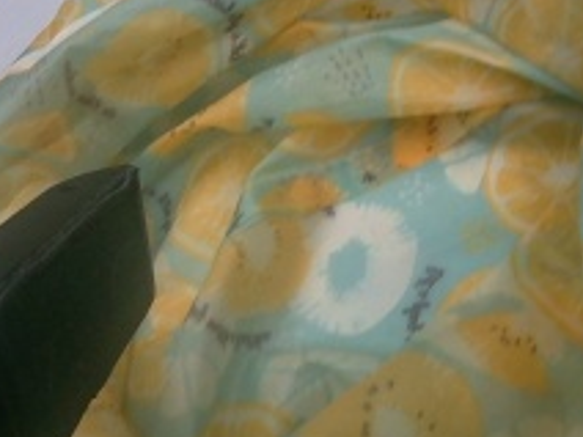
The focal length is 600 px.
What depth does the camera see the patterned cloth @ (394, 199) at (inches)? 8.1
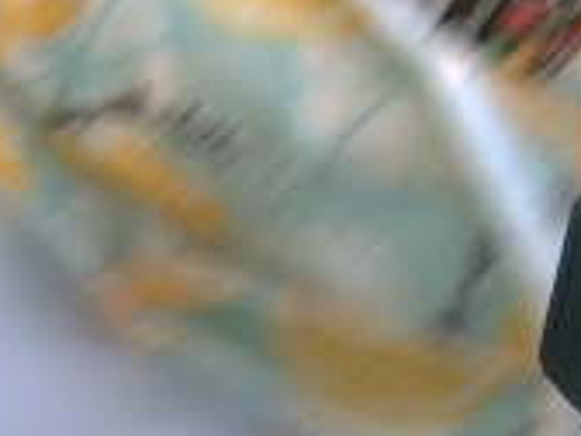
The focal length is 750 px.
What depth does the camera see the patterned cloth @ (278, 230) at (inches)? 5.8
